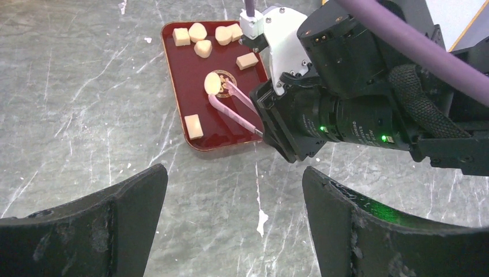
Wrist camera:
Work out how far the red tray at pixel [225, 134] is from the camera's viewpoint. The camera is 0.409 metres from the red tray at pixel [225, 134].
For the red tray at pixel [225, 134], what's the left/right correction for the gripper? 0.026 metres left, approximately.
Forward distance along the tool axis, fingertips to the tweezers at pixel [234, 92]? 0.250 metres forward.
